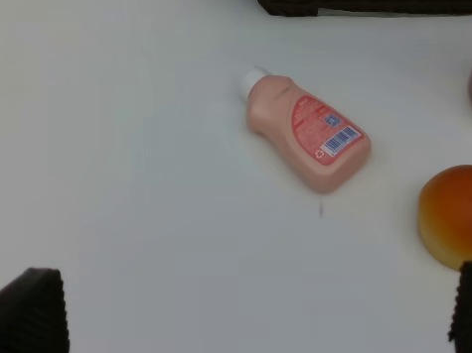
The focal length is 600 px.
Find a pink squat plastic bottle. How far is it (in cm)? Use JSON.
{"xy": [319, 140], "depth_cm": 41.1}
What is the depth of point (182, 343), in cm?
36.2
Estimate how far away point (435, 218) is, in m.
0.374
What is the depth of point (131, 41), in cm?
51.4
